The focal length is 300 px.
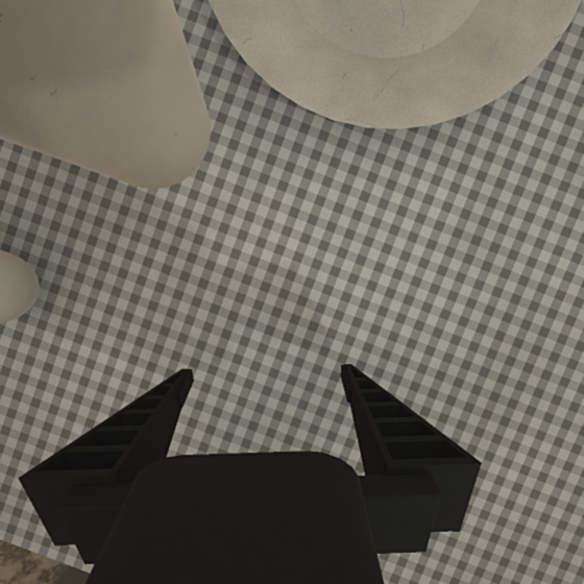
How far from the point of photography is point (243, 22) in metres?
0.123

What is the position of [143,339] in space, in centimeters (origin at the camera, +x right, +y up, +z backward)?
(-7.0, -2.2, -14.3)

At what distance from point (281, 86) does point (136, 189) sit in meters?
0.078

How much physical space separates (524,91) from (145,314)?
200 mm

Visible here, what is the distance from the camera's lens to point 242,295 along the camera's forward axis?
0.142 meters

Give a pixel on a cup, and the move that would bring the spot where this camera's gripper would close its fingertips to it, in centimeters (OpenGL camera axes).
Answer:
[102, 88], offset (-3.1, 7.9, 6.4)

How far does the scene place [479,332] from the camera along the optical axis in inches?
5.58

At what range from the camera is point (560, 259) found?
0.458ft

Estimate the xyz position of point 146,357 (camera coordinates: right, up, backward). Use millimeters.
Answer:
(-69, -31, -144)

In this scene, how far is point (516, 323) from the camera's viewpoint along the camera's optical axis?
141 mm

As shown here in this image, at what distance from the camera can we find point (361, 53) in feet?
0.432

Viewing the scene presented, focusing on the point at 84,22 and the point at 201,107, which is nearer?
the point at 84,22

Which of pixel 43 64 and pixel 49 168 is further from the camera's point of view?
pixel 49 168

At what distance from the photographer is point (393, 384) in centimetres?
14.3

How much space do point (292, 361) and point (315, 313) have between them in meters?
0.025

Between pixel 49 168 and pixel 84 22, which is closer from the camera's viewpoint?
pixel 84 22

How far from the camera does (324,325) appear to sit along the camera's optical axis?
14.2 cm

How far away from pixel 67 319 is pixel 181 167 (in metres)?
0.090
